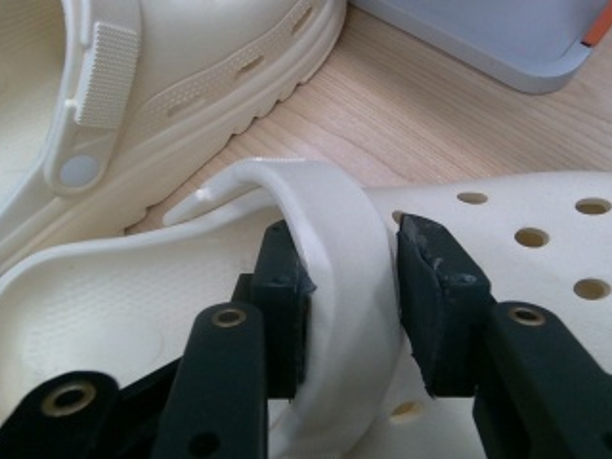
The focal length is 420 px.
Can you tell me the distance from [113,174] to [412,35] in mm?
175

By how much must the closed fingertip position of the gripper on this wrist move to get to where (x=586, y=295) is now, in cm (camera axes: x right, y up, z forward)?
(6.7, -1.2, 0.2)

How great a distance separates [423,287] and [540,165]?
0.15m

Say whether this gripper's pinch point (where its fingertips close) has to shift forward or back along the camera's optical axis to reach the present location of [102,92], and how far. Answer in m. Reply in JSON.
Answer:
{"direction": "forward", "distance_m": 0.040}

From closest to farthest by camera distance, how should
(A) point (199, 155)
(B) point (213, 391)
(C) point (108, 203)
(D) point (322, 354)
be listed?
(B) point (213, 391) < (D) point (322, 354) < (C) point (108, 203) < (A) point (199, 155)

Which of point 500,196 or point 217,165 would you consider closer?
point 500,196

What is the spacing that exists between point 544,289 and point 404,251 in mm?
43

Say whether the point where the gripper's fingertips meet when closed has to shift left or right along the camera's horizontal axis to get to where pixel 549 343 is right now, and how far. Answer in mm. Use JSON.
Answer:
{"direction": "right", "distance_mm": 25}

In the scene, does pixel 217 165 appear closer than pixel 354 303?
No

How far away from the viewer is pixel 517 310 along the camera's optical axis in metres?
0.07

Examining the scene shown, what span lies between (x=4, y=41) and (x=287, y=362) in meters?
0.20

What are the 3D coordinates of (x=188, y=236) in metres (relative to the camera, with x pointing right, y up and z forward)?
(-0.041, -0.002, 0.148)

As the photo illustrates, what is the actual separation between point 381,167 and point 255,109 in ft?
0.24

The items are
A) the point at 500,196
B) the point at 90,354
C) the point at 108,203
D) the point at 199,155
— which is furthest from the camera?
the point at 199,155

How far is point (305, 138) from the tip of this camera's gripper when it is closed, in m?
0.12

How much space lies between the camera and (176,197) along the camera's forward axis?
0.725 ft

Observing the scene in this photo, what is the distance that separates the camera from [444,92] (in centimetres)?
21.7

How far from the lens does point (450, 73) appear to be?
22.1 centimetres

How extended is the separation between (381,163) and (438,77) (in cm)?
6.0

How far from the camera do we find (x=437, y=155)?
206 millimetres

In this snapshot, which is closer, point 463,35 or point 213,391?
point 213,391

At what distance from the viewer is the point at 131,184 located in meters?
0.20

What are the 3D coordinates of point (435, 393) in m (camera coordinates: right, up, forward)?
(0.024, -0.030, 0.077)

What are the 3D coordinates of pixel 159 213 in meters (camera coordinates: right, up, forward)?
(-0.076, 0.008, 0.219)

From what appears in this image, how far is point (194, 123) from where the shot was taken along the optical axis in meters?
0.20

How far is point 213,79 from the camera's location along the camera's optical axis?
0.625ft

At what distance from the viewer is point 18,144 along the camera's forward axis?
0.20 metres
